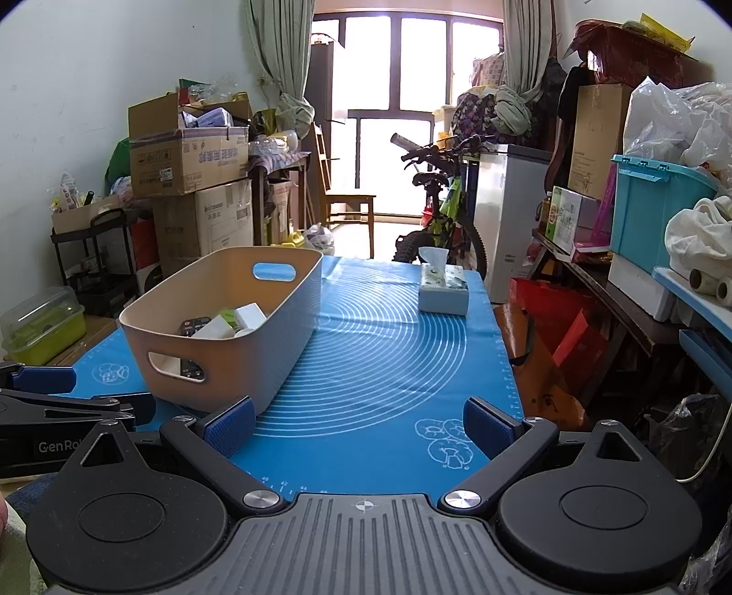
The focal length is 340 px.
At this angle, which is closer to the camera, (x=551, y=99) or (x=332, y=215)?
(x=551, y=99)

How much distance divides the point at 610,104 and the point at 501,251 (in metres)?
0.973

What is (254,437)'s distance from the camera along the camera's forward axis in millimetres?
348

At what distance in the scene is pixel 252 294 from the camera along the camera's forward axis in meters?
0.599

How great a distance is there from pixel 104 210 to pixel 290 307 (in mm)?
1092

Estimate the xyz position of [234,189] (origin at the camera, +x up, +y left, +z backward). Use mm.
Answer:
(556, 550, -1292)

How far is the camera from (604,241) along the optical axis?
34.73 inches

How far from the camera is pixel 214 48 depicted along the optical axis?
1610 millimetres

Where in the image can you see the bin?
[228,329]

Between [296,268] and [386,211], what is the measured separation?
3073mm

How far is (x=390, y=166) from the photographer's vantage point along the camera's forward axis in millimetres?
3226

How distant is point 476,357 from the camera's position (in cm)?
49.9

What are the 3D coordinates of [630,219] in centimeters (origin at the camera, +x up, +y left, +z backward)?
(26.6, -68.5, -66.3)

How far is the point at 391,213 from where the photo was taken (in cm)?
341.9

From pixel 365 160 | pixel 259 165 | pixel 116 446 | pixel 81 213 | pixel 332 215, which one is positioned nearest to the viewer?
pixel 116 446

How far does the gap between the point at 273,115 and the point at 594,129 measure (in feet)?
5.996

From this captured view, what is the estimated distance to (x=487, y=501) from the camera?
58 millimetres

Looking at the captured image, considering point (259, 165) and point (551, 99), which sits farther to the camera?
point (551, 99)
